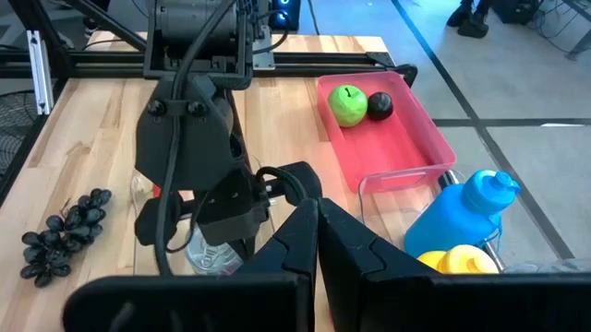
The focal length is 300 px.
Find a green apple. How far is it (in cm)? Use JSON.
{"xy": [347, 100], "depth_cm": 56.9}
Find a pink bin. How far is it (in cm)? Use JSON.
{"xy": [399, 143], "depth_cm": 60.7}
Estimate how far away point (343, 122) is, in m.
0.58
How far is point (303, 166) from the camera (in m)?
0.33
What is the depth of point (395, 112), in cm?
65.3
